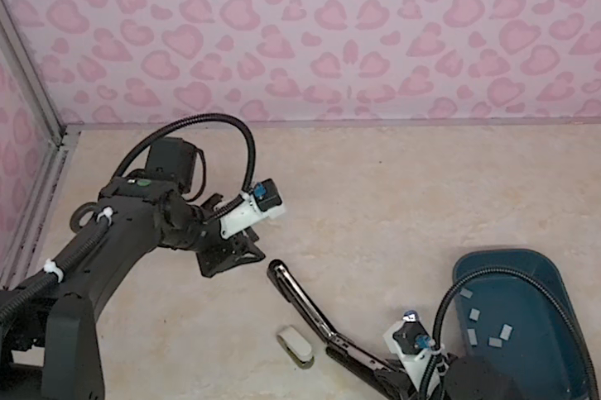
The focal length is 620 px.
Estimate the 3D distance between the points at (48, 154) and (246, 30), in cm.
49.8
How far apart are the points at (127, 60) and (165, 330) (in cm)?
50.8
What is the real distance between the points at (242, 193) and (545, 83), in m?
0.712
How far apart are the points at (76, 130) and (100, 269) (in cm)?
78.0
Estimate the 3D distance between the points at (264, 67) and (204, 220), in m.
0.469
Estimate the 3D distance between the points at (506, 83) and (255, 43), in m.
0.487
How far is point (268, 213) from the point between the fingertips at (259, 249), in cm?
11.1
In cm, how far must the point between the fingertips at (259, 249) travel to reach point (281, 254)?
14.5
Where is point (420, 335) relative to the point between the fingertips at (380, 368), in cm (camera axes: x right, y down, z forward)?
3.5, -7.5, -11.9
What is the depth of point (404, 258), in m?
1.035
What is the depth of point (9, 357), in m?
0.524
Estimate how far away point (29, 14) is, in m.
1.072
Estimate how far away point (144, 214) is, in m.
0.641
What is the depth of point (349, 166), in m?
1.175
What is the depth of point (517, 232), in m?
1.074
